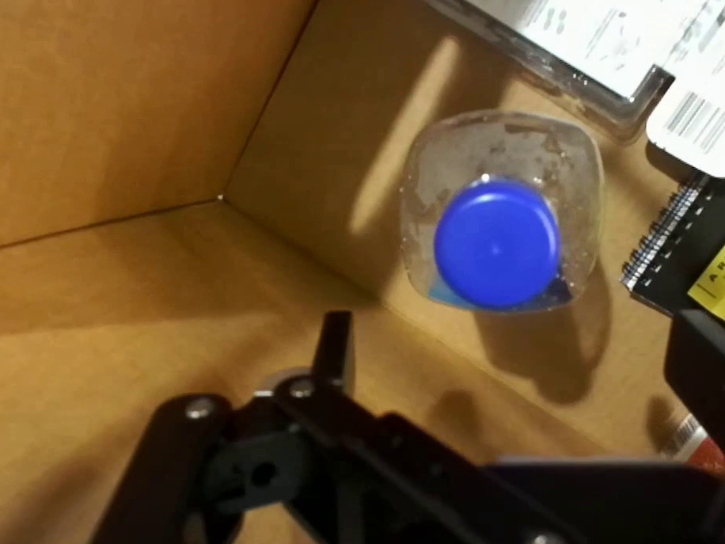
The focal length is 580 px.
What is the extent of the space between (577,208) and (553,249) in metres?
0.039

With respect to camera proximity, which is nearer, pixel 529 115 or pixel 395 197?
pixel 529 115

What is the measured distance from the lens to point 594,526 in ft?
0.264

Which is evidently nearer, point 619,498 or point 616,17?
point 619,498

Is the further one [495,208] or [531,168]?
[531,168]

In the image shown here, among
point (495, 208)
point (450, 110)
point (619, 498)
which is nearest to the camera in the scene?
point (619, 498)

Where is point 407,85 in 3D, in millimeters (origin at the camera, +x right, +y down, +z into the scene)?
(23, -94, 294)

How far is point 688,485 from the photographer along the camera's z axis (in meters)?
0.088

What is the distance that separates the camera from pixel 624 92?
0.259m

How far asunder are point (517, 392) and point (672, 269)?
101 mm

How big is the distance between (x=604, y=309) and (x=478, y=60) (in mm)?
140

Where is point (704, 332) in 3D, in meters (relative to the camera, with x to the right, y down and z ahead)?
(0.085, 0.015, 0.139)

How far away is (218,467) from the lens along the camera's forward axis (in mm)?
104

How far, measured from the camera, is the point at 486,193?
0.445 ft

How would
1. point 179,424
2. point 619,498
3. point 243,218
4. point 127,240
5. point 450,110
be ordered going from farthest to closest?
point 243,218, point 450,110, point 127,240, point 179,424, point 619,498

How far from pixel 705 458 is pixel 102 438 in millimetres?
274

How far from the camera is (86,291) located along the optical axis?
0.196 metres

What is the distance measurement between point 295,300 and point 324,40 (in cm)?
13.7

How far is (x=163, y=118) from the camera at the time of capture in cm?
24.1

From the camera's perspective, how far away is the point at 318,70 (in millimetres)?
305

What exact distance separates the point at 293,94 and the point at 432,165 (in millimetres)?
159

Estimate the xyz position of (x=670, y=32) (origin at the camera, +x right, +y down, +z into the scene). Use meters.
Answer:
(0.136, -0.106, 0.248)

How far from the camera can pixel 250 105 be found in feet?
0.990
